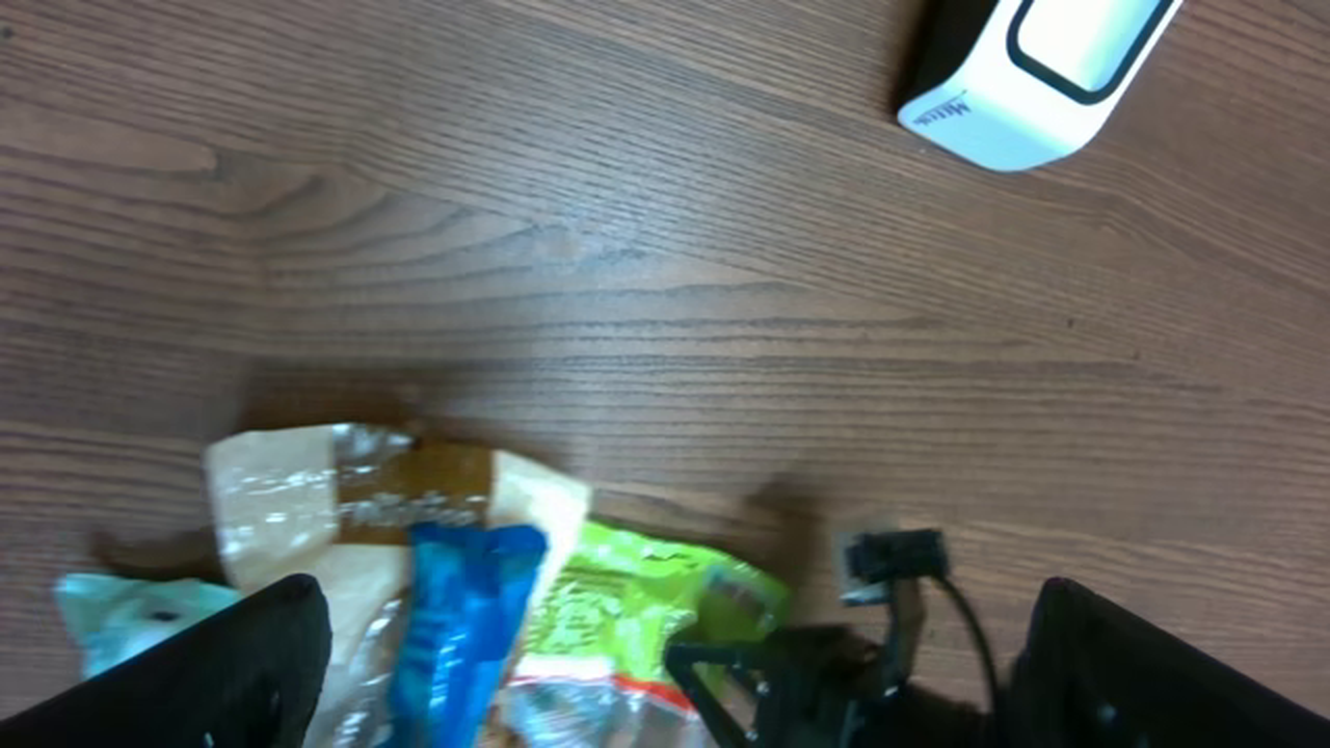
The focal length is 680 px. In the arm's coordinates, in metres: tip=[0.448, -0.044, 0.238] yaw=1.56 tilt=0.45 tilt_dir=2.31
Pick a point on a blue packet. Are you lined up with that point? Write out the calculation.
Blue packet: at (479, 564)
Where the gripper would land: (497, 369)
Error right in the picture ≈ -0.015 m
Error up in the picture ≈ -0.072 m
Picture right, in the arm's axes = (cos(yaw), sin(yaw)) = (cos(1.56), sin(1.56)) = (0.011, 1.000)
Picture up, in the arm's axes = (-sin(yaw), cos(yaw)) = (-1.000, 0.011)
Move = error right × picture right + error up × picture up = -0.015 × (0.011, 1.000) + (-0.072) × (-1.000, 0.011) = (0.072, -0.016) m
New position = tip + move = (0.448, -0.044) + (0.072, -0.016) = (0.520, -0.060) m
Length of the move = √(0.072² + (-0.016)²) = 0.074 m
Lined up (within 0.02 m)? 0.074 ≥ 0.02, so no
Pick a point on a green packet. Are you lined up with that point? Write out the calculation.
Green packet: at (645, 591)
Where the gripper would land: (497, 369)
Error right in the picture ≈ 0.075 m
Error up in the picture ≈ -0.126 m
Picture right, in the arm's axes = (cos(yaw), sin(yaw)) = (cos(1.56), sin(1.56)) = (0.011, 1.000)
Picture up, in the arm's axes = (-sin(yaw), cos(yaw)) = (-1.000, 0.011)
Move = error right × picture right + error up × picture up = 0.075 × (0.011, 1.000) + (-0.126) × (-1.000, 0.011) = (0.127, 0.074) m
New position = tip + move = (0.448, -0.044) + (0.127, 0.074) = (0.575, 0.030) m
Length of the move = √(0.127² + 0.074²) = 0.147 m
Lined up (within 0.02 m)? 0.147 ≥ 0.02, so no
